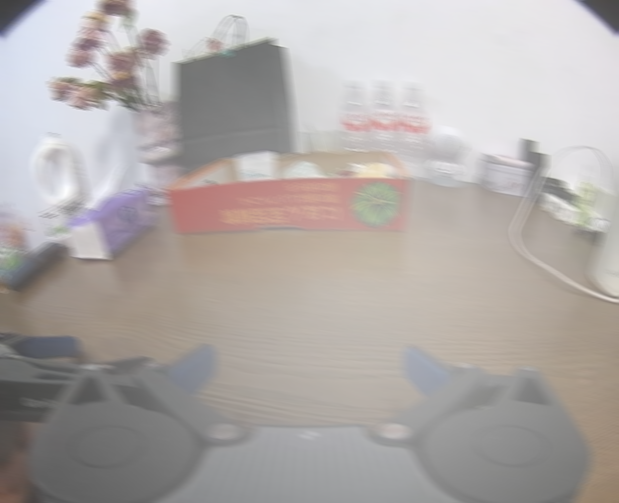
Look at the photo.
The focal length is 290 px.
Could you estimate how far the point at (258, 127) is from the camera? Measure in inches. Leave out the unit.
20.2
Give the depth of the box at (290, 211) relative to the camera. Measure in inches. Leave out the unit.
13.8
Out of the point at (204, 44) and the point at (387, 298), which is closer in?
point at (387, 298)
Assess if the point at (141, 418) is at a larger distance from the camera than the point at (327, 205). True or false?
False
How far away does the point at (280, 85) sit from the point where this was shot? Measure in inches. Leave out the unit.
19.0
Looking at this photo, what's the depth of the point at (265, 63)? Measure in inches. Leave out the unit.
17.3
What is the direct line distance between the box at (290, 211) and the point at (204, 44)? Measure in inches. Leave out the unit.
20.7
